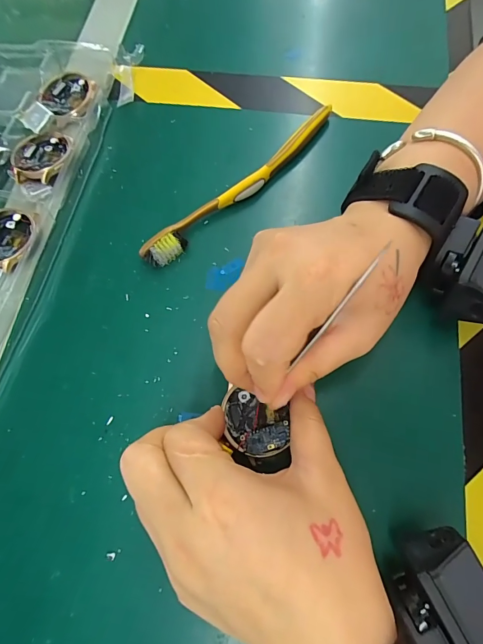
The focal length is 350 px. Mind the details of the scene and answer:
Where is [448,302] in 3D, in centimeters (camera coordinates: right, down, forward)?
(11.5, -1.1, 19.5)

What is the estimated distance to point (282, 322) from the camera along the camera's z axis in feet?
0.47

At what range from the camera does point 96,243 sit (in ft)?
0.82

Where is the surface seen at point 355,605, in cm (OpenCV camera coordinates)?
(4.2, 10.4, 12.9)

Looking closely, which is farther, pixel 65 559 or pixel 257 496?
pixel 65 559

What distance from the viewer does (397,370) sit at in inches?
9.00

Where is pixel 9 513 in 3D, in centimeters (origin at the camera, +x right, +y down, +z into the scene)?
(-12.8, 10.6, 19.5)

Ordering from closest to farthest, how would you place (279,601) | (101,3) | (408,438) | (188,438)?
(279,601) → (188,438) → (408,438) → (101,3)

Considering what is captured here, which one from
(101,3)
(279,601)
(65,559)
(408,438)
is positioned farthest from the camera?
(101,3)

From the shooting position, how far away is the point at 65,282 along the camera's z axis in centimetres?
24.0

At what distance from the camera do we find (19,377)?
220 millimetres

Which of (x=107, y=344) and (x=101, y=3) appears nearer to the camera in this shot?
(x=107, y=344)

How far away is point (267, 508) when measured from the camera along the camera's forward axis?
0.442 feet

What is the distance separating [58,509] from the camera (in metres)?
0.20

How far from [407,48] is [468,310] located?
0.995ft

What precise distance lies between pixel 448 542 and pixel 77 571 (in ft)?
0.59

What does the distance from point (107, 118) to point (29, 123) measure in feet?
0.18

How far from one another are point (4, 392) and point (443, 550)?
0.25m

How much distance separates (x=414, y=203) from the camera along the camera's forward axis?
0.18 metres

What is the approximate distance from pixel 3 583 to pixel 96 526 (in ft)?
0.17

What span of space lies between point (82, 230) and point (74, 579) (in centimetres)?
21.3

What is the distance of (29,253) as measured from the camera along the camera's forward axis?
0.24 m

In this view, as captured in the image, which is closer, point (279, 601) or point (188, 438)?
point (279, 601)
